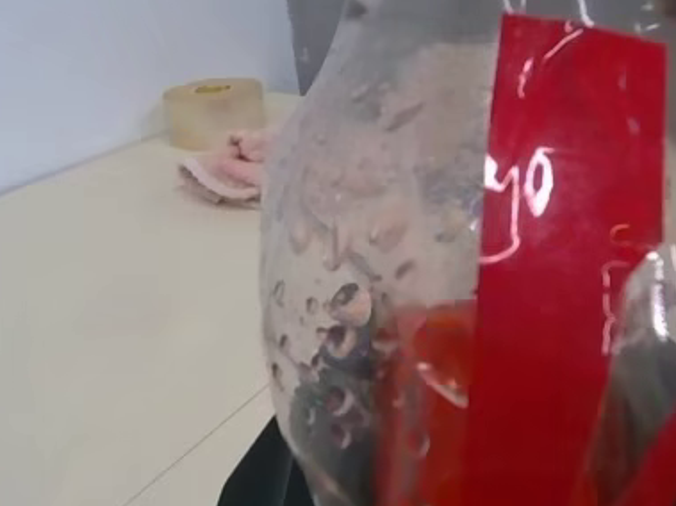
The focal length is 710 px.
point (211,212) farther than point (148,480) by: 0.269 m
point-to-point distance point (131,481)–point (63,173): 0.480 m
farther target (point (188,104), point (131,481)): point (188,104)
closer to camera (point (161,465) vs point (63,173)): point (161,465)
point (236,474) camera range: 0.074 m
